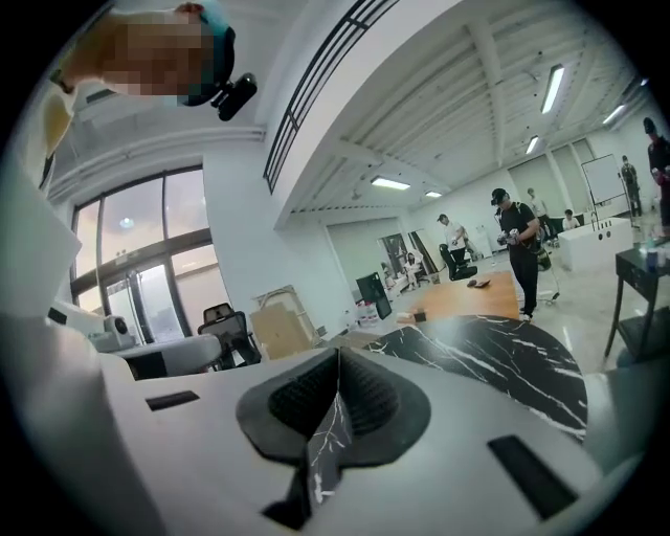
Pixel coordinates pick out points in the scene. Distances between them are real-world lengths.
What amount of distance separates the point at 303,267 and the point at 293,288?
0.520 meters

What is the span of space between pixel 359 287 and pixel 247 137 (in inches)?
187.89

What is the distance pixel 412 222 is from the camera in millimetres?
6011

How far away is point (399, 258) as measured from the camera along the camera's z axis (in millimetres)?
5443

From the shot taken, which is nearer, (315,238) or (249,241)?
(249,241)

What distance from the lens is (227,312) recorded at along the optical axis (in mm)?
1533

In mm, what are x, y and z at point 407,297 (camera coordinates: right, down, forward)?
(2020, 878, 4260)

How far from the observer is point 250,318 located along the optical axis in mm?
2467

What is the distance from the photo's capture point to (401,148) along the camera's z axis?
7.200 ft

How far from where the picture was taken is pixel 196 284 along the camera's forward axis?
7.971 ft

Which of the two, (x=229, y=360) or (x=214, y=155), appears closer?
(x=229, y=360)

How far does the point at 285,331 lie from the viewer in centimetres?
268.2

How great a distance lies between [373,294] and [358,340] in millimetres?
1130

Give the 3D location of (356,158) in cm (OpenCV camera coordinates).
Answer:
(27.8, -156.2, 200.3)

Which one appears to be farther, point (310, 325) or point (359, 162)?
point (310, 325)

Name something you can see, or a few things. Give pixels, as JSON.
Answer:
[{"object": "table", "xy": [492, 351]}]

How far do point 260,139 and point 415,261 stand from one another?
19.393 ft

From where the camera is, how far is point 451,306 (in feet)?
3.975
